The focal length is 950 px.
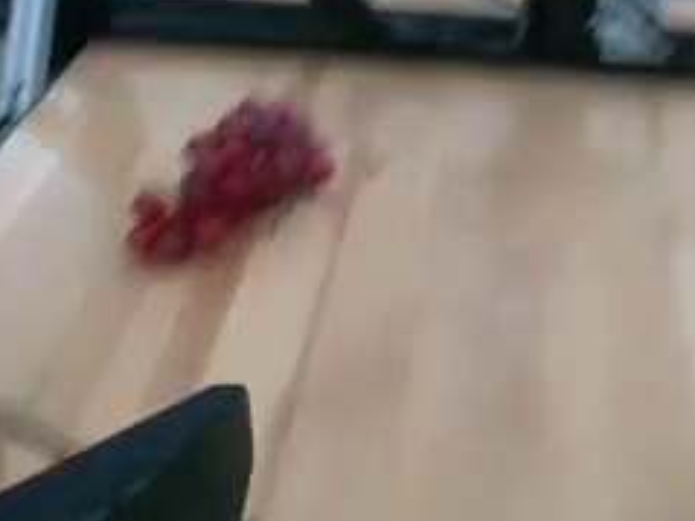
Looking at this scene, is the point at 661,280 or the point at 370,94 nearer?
the point at 661,280

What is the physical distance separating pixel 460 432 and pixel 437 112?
29.4 centimetres

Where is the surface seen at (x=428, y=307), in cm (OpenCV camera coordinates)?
(4.4, 2.4, 48.9)

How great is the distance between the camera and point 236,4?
759 mm

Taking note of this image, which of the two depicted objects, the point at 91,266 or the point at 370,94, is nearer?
the point at 91,266

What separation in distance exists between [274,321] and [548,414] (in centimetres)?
14.7

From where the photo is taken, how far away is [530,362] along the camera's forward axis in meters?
0.45

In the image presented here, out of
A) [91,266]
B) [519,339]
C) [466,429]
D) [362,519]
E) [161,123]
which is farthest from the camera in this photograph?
[161,123]

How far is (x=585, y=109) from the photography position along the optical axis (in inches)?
25.73

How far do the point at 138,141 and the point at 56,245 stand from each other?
0.380 ft

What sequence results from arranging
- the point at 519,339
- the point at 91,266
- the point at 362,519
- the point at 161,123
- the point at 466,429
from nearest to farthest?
the point at 362,519, the point at 466,429, the point at 519,339, the point at 91,266, the point at 161,123

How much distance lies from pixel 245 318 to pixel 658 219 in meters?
0.25

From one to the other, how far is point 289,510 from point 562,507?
113 millimetres

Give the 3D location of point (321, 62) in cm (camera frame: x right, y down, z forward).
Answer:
(-1.7, -14.9, 71.7)

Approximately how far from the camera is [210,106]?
2.186 feet

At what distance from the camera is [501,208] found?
560 mm

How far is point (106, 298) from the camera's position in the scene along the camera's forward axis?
0.51 meters

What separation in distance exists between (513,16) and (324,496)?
46.7 centimetres

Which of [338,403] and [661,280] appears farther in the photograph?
[661,280]

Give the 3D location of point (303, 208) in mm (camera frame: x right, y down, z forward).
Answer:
(-23, -31, 566)

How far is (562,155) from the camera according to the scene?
1.981 feet

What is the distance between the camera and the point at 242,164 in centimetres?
53.2

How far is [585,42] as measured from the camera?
683mm
